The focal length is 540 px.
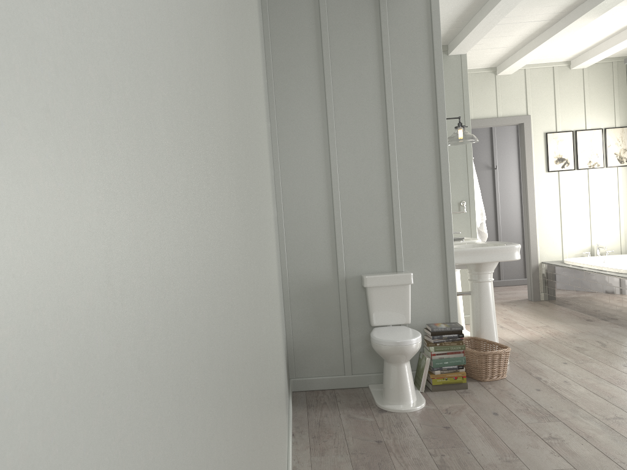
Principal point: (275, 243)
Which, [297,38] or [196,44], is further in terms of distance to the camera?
[297,38]

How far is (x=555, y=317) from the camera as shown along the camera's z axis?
17.9ft

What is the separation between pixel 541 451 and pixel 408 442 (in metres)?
0.63

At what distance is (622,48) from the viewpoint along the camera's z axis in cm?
556

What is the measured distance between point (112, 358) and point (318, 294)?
345cm

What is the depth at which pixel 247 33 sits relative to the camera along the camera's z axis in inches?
71.1

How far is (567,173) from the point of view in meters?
6.36

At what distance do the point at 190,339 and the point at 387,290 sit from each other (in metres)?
3.19

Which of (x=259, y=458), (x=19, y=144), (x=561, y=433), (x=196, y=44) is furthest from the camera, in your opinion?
(x=561, y=433)

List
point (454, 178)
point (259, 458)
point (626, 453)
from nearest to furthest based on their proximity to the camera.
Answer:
point (259, 458) → point (626, 453) → point (454, 178)

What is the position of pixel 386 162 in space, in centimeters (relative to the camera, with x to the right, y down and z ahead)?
(75, -55, 367)

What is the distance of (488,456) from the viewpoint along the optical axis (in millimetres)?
2582

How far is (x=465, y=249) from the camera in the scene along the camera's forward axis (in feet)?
12.6

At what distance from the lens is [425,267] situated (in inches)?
145

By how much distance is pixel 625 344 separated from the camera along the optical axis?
433cm

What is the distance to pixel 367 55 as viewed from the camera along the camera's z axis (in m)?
3.64

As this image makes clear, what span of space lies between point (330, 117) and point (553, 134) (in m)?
3.96

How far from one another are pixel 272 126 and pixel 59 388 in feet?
11.6

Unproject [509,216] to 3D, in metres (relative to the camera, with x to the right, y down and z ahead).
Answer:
(3.33, -0.39, 7.70)

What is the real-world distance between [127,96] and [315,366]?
3.53 metres

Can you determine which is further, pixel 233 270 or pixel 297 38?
pixel 297 38

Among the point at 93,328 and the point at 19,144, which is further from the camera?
the point at 93,328

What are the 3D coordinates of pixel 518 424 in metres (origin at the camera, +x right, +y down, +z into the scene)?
(1.31, 0.98, 2.93)
